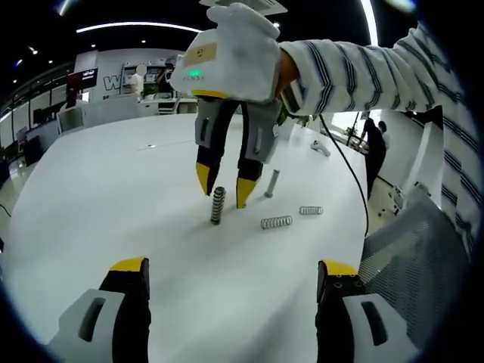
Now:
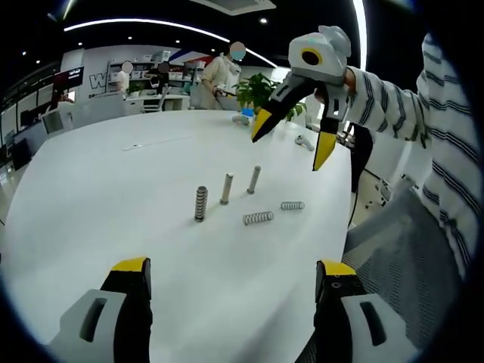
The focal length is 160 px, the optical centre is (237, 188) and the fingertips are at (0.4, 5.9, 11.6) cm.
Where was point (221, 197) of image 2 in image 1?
[236, 200]
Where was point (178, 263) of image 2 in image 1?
[189, 266]
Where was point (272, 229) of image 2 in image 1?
[289, 234]
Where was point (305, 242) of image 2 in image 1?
[321, 247]
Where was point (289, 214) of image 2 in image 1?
[307, 219]
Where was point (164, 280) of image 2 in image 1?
[169, 281]
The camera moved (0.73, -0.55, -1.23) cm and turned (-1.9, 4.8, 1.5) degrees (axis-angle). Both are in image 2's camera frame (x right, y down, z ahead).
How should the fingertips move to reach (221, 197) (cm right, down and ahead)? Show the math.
Match in image 1: (236, 200)
Lens distortion: small
Corrected for the turn = (236, 200) rotated by (1.9, -4.8, -1.5) degrees = (223, 195)
Shift in x = 223 − 221 = 2 px, too small to triangulate
Estimated depth ≈ 28.0 cm
Right of the camera ≈ -2.8 cm
Down from the camera ≈ 1.4 cm
Offset = (right, down, depth) − fingertips = (-2.8, 1.4, 28.0) − (0.4, 5.9, 11.6) = (-3.2, -4.5, 16.4) cm
Would the fingertips close on that exact spot? no
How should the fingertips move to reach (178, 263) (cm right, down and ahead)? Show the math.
Match in image 1: (189, 266)
Lens distortion: too large to triangulate
Estimated depth ≈ 17.1 cm
Right of the camera ≈ -7.2 cm
Down from the camera ≈ 9.1 cm
Offset = (right, down, depth) − fingertips = (-7.2, 9.1, 17.1) − (0.4, 5.9, 11.6) = (-7.6, 3.2, 5.5) cm
Would the fingertips close on that exact spot? no
